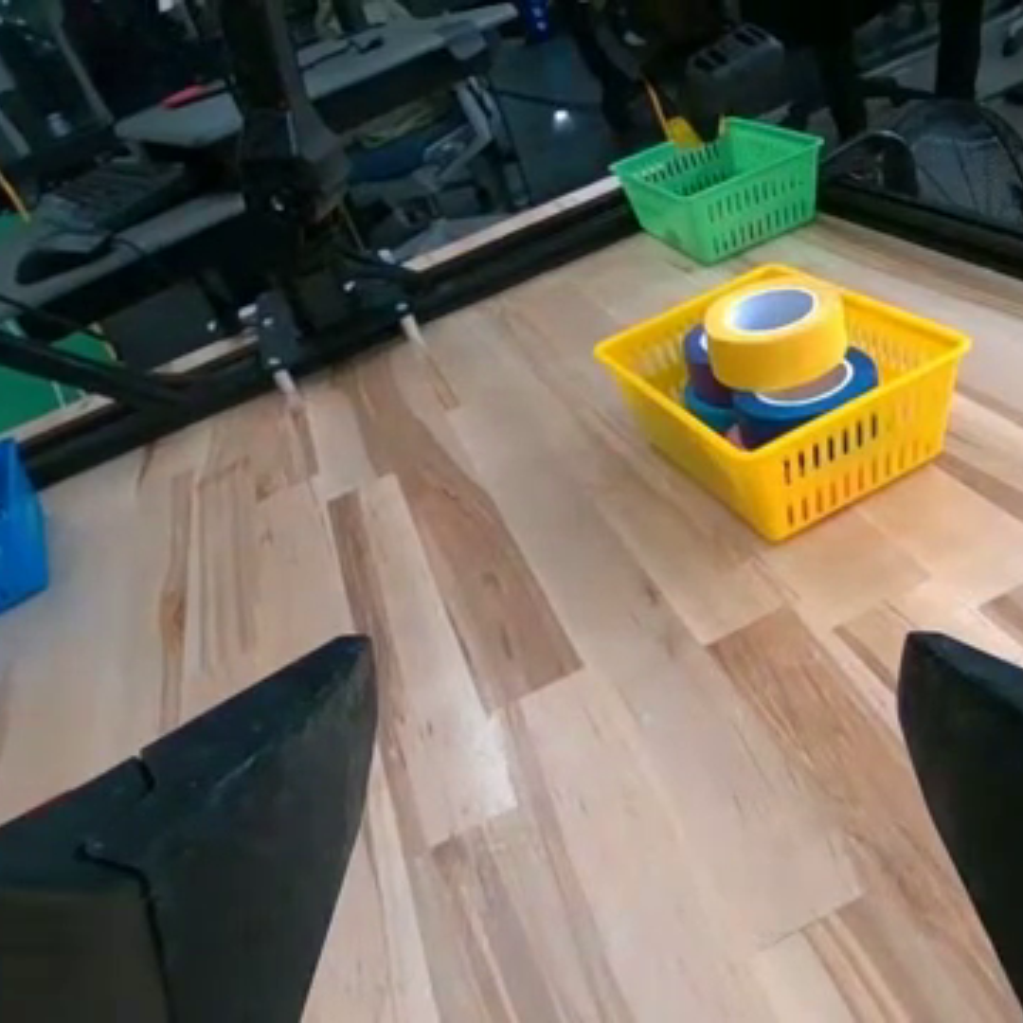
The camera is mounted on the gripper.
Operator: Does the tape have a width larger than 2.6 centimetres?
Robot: yes
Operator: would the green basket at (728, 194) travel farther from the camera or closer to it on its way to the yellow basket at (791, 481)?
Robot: closer
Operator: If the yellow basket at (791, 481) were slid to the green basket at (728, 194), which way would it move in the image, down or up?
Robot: up
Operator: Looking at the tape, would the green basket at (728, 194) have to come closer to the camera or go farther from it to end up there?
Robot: closer
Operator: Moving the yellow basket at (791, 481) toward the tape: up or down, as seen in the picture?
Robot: up
